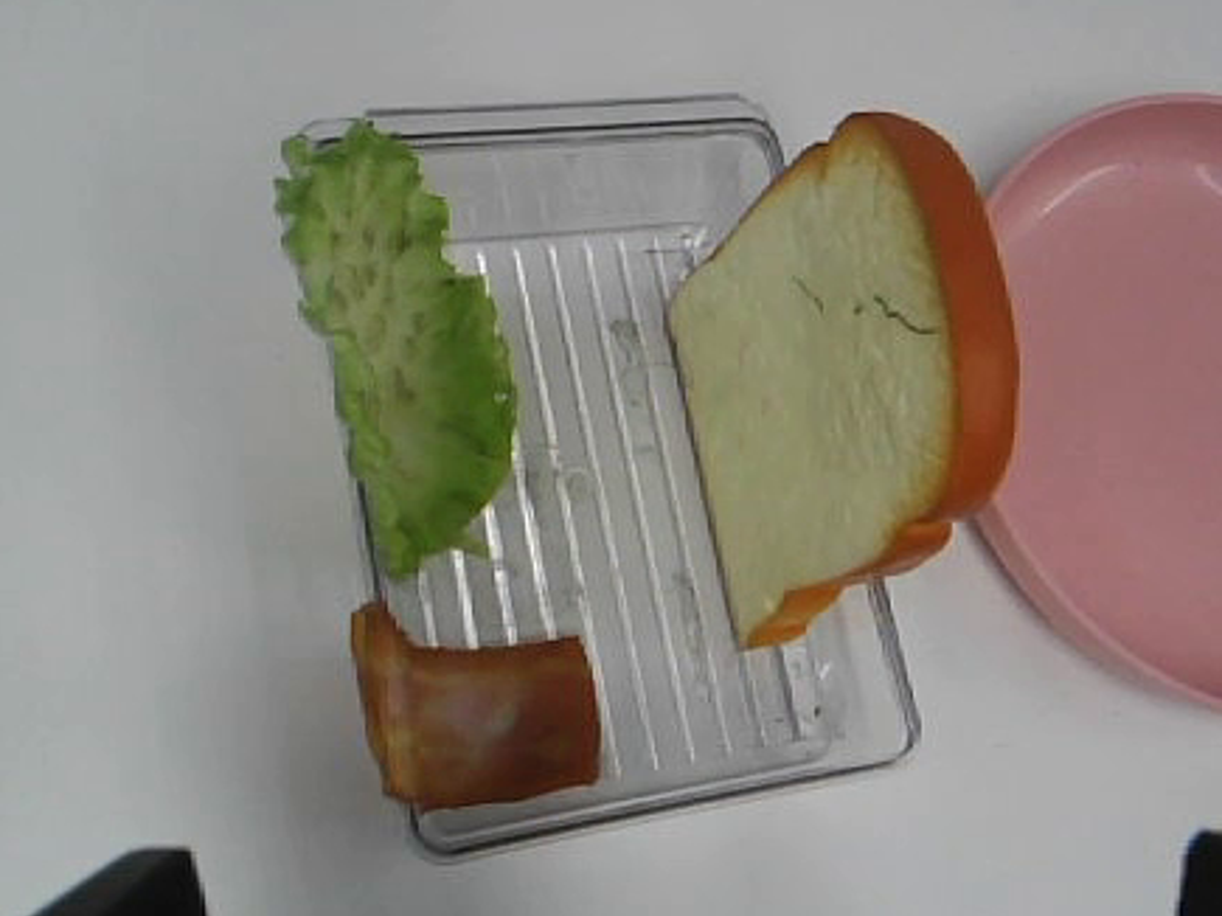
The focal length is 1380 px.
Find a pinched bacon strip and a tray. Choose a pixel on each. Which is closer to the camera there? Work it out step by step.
Pinched bacon strip: pixel (473, 726), depth ≈ 37.4 cm
Tray: pixel (591, 206), depth ≈ 42.7 cm
Depths: 37.4 < 42.7
Closer: pinched bacon strip
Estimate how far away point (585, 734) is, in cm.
38.1
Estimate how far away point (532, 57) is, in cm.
43.6
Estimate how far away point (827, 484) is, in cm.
34.4
